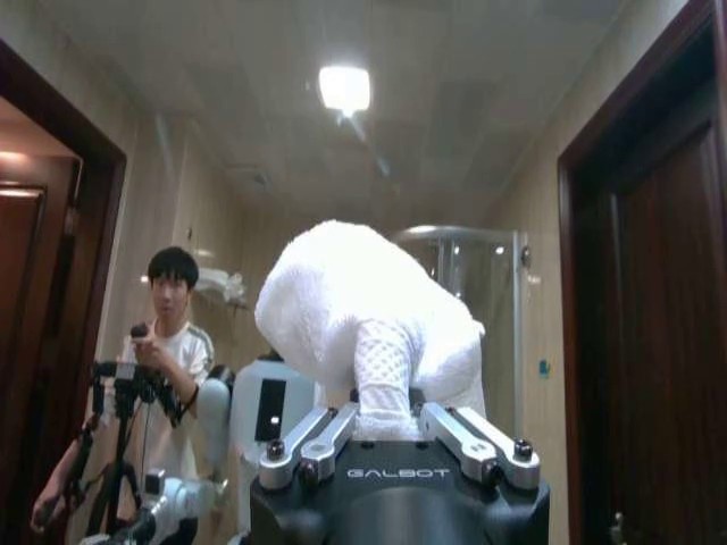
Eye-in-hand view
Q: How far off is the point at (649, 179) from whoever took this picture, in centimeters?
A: 127.7
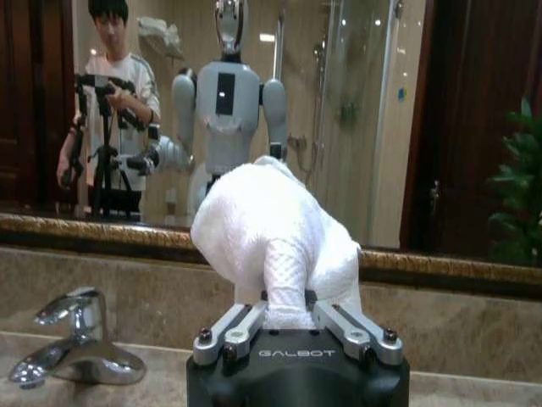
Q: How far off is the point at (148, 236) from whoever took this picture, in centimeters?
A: 47.1
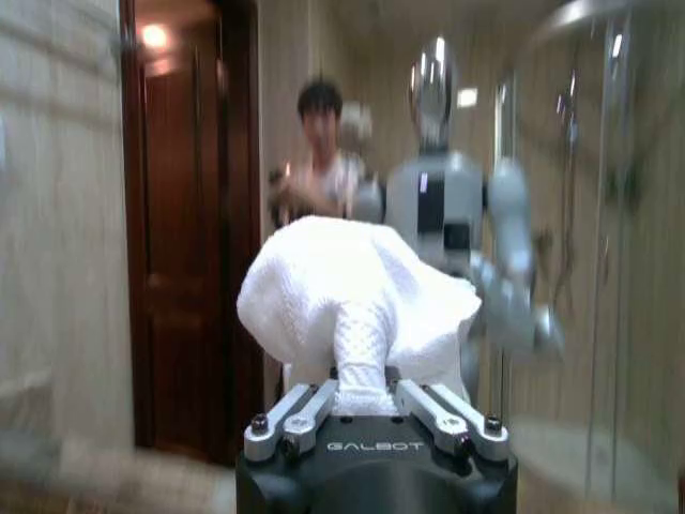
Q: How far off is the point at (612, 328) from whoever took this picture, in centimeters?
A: 180.6
